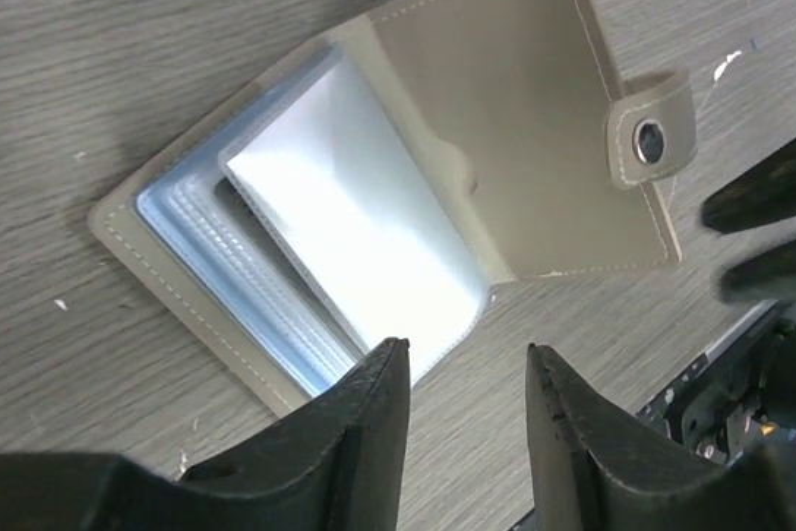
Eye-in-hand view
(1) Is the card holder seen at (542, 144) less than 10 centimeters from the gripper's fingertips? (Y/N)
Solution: Y.
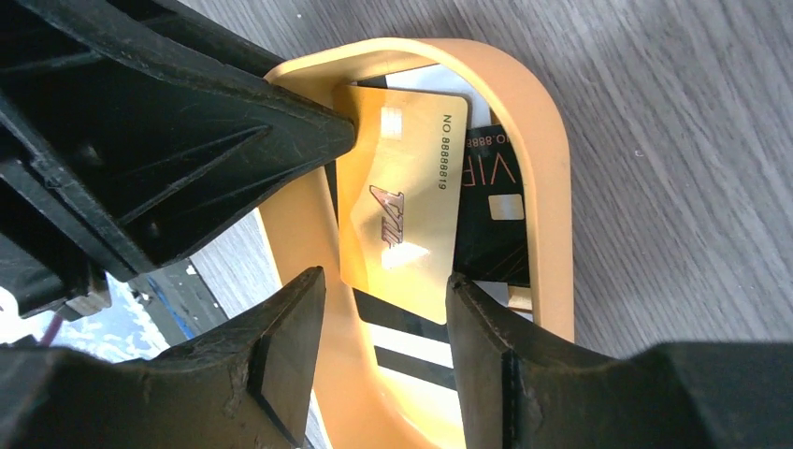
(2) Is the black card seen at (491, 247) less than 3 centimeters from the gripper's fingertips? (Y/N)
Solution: N.
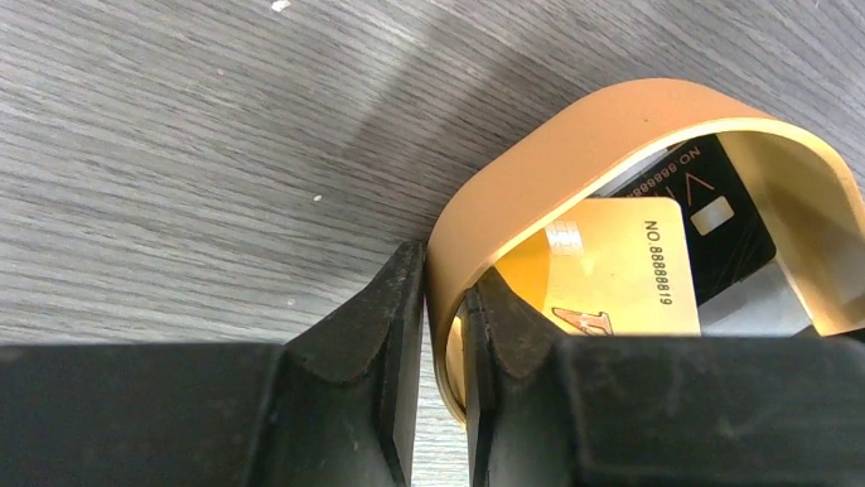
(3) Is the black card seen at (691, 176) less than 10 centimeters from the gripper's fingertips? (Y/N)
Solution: Y.
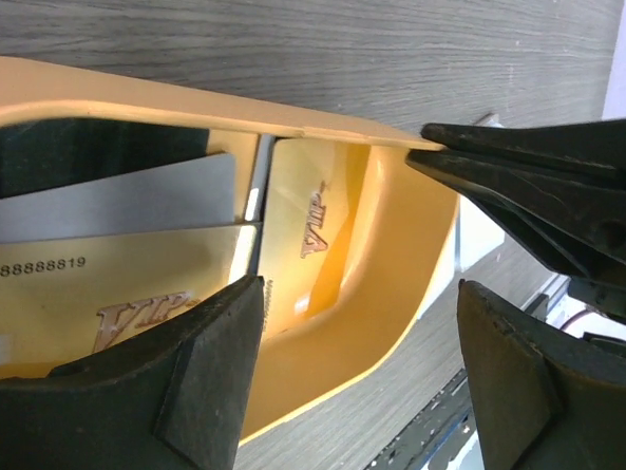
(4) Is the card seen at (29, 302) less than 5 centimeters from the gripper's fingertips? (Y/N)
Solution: N.
